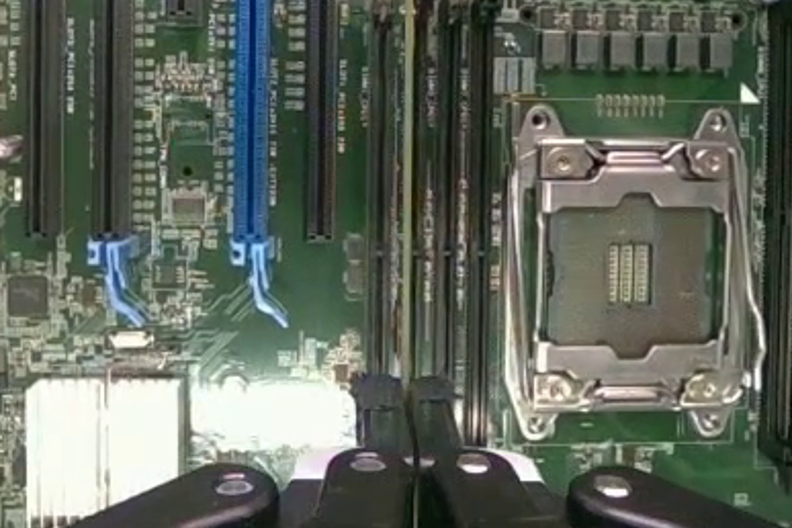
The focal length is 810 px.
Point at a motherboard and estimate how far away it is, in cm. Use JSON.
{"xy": [279, 109], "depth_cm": 24.3}
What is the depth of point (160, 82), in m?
0.242
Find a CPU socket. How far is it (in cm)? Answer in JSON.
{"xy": [629, 281], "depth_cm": 24.8}
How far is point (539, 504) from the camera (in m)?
0.100
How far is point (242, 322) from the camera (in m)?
0.244
